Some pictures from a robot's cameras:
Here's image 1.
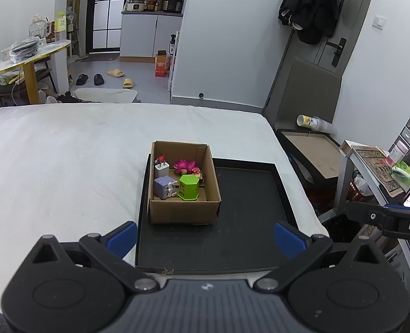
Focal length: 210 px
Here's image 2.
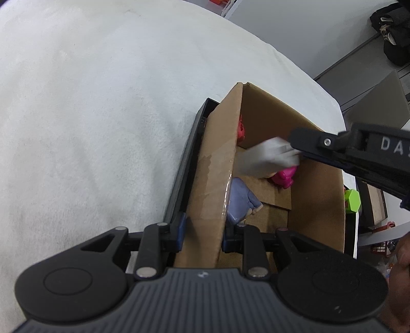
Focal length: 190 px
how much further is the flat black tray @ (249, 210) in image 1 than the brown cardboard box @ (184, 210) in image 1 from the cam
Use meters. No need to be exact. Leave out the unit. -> 0.1
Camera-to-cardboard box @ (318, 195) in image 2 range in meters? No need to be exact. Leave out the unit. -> 0.2
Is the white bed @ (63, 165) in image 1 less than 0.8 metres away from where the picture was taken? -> yes
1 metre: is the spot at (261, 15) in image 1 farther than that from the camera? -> yes
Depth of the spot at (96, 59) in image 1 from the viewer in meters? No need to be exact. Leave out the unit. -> 2.5
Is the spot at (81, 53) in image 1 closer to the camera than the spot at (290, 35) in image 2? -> no
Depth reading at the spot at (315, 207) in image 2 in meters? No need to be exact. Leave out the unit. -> 0.2
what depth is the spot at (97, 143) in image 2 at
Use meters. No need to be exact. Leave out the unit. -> 0.2
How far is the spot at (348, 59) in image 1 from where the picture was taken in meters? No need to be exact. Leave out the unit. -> 0.9
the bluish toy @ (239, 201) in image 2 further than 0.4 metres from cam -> no
